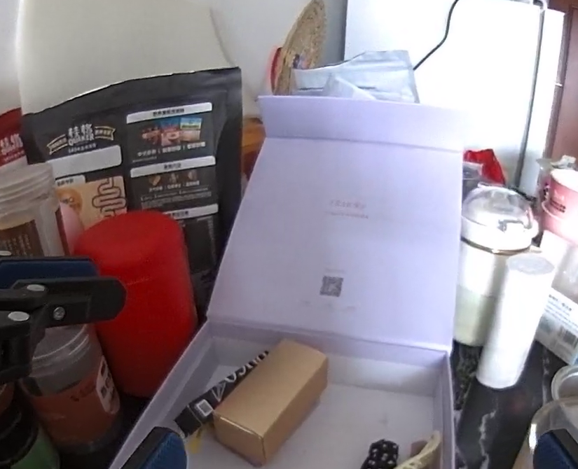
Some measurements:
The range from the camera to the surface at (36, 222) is 10.3 inches.
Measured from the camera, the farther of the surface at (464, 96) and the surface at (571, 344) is the surface at (464, 96).
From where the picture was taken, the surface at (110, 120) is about 15.7 inches away.
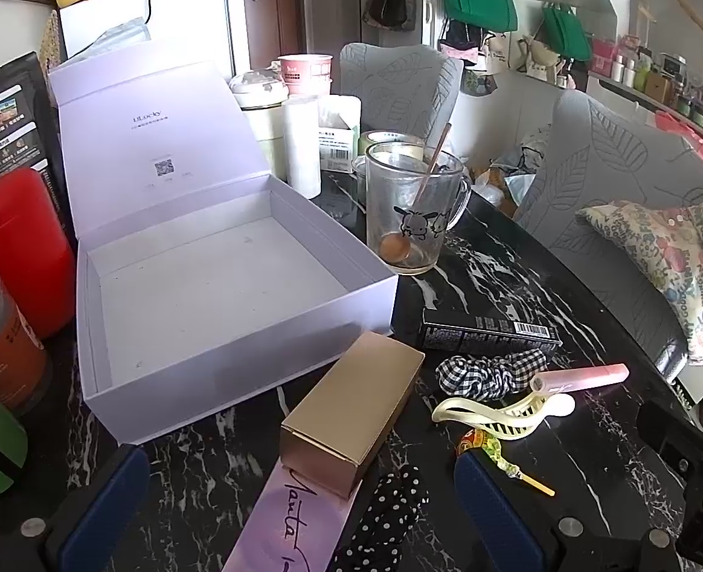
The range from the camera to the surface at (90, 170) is 12.6 inches.
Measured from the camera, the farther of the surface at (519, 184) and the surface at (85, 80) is the surface at (519, 184).
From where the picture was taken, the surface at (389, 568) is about 5.5 inches away.
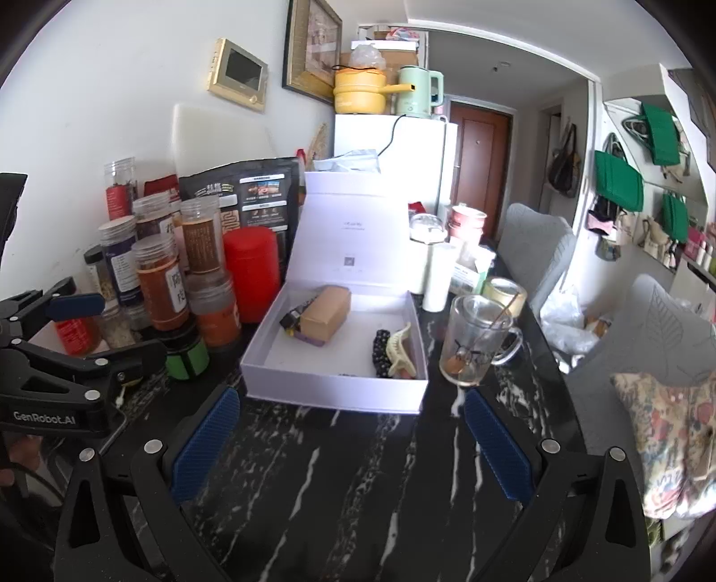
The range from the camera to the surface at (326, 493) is 9.0 inches.
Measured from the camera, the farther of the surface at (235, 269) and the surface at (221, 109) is the surface at (221, 109).
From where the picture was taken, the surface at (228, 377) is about 13.9 inches away.
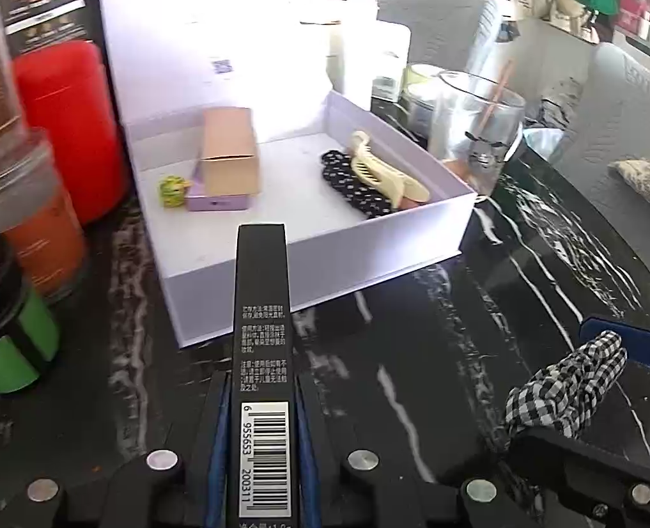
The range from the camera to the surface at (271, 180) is 14.0 inches.
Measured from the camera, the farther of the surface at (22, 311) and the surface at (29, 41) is the surface at (29, 41).
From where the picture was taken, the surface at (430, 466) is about 7.2 inches away.
